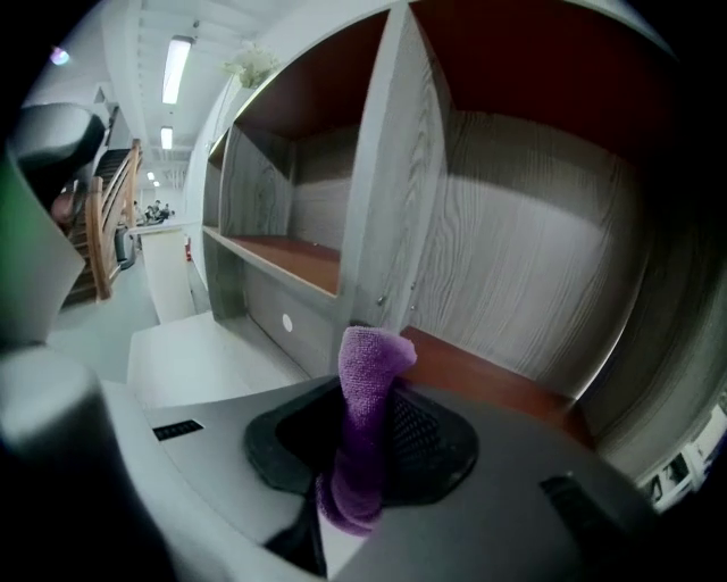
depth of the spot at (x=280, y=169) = 277 millimeters
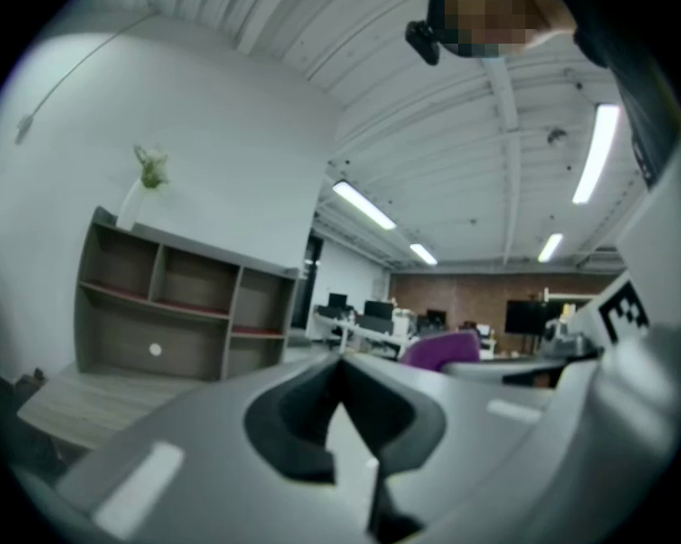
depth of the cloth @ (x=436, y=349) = 129 millimeters
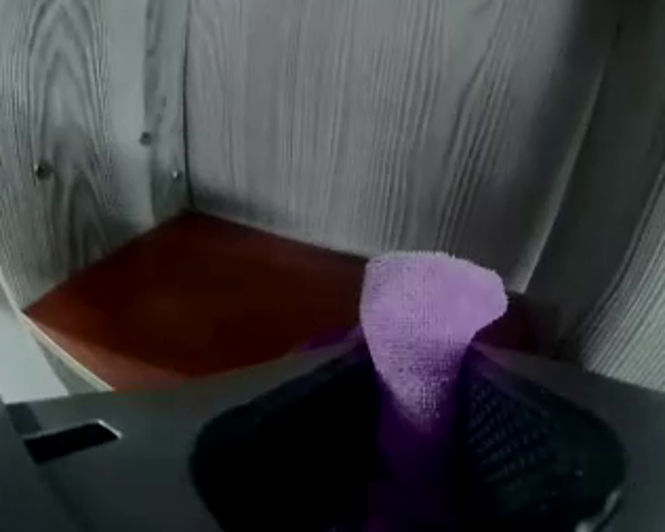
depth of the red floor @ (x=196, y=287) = 177 millimeters
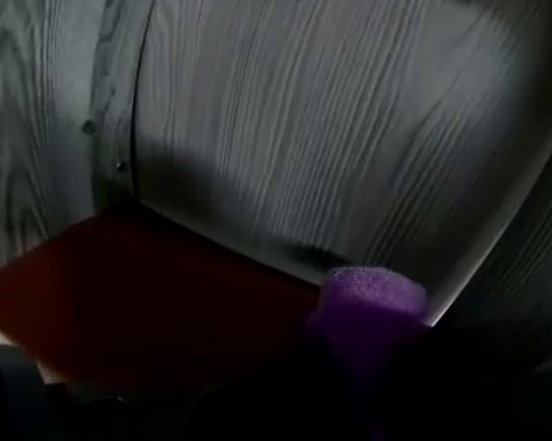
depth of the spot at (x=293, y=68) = 111 millimeters
